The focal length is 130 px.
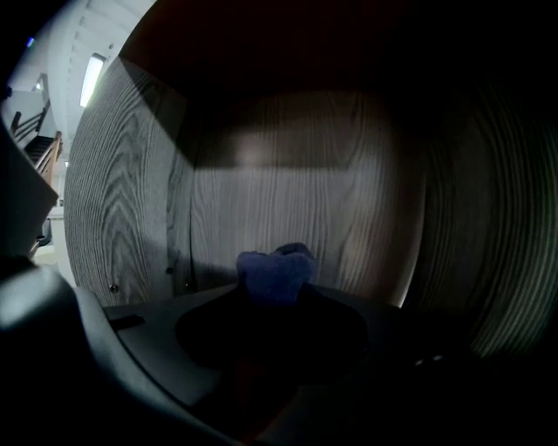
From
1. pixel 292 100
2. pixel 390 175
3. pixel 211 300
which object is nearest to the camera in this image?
pixel 211 300

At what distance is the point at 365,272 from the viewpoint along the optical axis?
0.097 m

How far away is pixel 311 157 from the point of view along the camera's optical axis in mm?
108

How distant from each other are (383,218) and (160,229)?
0.706 feet

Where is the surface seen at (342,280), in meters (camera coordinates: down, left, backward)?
(0.055, -0.057, -0.104)

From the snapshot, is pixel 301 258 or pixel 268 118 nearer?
pixel 301 258

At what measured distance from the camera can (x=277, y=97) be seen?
0.113 metres

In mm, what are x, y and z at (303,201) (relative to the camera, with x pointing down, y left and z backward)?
(-16, -23, -113)

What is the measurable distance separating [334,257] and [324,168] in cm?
7.7

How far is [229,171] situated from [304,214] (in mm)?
92

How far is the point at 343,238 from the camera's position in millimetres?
103

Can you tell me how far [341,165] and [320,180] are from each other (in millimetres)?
23

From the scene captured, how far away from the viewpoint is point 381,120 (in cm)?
8.5

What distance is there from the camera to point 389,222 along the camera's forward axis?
0.090 metres

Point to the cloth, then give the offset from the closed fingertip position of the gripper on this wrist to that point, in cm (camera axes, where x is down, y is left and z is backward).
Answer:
(277, 270), offset (-2.4, -0.7, 3.6)

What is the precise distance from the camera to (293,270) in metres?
0.071

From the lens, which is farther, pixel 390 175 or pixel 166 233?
pixel 166 233

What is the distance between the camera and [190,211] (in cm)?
15.1
